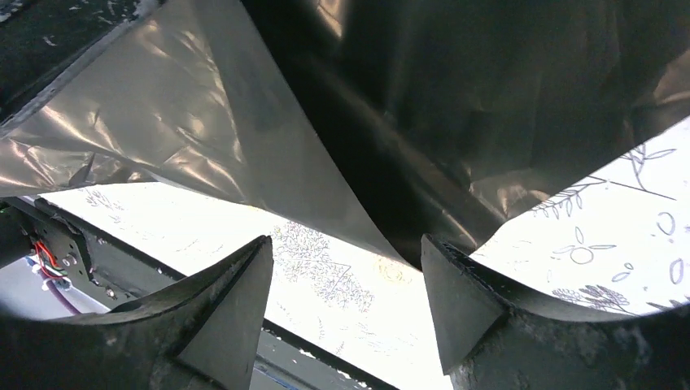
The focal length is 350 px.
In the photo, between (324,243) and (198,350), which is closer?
(198,350)

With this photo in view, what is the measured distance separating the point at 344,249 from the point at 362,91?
3.95 inches

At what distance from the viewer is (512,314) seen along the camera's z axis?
67 mm

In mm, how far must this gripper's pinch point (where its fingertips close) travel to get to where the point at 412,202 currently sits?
52

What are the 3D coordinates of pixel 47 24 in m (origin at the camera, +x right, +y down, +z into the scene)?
(-0.104, -0.060, 0.120)

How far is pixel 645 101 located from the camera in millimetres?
126

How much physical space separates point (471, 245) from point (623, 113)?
0.283ft

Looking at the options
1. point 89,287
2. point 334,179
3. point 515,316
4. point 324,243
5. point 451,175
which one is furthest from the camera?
point 89,287

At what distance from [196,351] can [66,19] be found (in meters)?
0.127

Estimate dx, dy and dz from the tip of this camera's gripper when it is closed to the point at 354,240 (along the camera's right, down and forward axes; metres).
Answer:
(0.004, 0.007, 0.064)

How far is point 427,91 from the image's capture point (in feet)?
0.508

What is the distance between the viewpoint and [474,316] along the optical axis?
0.086 meters

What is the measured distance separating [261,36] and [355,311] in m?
0.181

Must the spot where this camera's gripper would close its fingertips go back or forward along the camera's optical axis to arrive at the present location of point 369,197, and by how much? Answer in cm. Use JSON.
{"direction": "forward", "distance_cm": 4.5}

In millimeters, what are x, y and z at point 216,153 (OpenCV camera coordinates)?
(-80, -27, 211)

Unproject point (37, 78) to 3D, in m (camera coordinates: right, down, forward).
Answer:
(-0.112, -0.044, 0.126)

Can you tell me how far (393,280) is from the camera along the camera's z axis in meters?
0.219

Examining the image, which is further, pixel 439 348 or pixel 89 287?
pixel 89 287

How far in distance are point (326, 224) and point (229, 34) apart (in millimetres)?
115

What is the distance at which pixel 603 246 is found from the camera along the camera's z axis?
15.6 centimetres

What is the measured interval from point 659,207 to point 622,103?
1.85 inches

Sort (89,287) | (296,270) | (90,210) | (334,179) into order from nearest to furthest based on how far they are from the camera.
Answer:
(334,179), (296,270), (90,210), (89,287)

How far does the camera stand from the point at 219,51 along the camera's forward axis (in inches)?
7.06

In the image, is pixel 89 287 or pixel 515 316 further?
pixel 89 287

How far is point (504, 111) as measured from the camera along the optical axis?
5.75 inches

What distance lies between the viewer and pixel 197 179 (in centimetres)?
22.3

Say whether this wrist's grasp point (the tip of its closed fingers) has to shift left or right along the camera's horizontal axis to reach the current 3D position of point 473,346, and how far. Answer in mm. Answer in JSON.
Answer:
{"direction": "right", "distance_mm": 32}
